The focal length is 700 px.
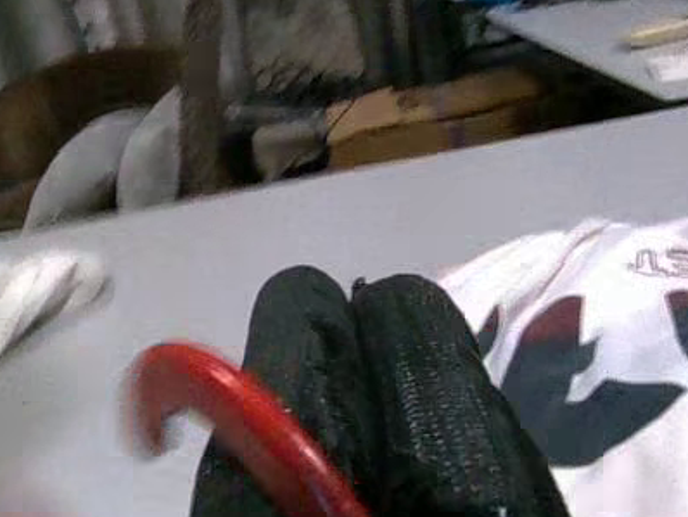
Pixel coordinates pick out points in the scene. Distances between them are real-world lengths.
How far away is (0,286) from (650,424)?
43.8 centimetres

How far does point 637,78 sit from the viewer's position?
2.600 feet

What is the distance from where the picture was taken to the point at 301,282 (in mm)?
89

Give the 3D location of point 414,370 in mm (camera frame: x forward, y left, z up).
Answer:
(69, -7, -11)

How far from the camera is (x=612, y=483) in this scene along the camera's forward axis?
7.44 inches

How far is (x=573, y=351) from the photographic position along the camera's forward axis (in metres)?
0.25

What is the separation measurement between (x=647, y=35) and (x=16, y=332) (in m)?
0.82

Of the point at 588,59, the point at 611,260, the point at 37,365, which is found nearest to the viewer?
the point at 611,260

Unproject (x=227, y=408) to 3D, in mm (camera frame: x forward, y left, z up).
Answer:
(60, 10, -13)

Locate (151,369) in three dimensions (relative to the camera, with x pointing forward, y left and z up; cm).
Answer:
(6.6, 1.8, -1.1)

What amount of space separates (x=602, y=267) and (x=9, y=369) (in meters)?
0.36

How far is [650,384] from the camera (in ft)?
0.72

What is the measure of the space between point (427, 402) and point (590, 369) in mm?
188

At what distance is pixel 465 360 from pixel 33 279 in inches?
19.30

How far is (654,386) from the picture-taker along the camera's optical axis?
219mm

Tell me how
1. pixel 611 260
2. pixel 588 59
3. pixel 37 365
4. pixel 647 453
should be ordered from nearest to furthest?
pixel 647 453 → pixel 611 260 → pixel 37 365 → pixel 588 59

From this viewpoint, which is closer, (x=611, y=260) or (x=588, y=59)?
(x=611, y=260)

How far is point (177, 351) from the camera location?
65 mm

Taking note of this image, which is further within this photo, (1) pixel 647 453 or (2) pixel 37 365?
(2) pixel 37 365

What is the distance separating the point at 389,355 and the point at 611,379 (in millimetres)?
179

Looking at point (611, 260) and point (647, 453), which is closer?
point (647, 453)

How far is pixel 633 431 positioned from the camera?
0.20 metres

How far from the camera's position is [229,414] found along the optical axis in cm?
5.9
